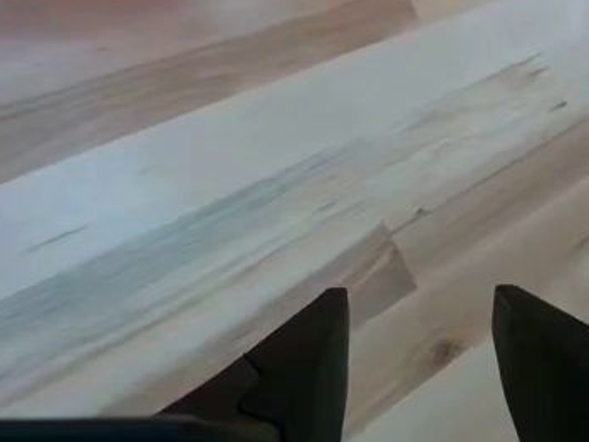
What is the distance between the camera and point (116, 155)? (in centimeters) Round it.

Roughly 26 cm from the viewpoint.

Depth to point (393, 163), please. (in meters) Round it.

Close to 0.30 m.

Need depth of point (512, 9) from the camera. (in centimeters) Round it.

Approximately 34 cm.

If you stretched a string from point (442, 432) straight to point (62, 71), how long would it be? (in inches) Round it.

Approximately 10 in.

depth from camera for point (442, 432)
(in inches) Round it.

About 11 in from the camera.

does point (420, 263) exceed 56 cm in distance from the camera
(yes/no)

No

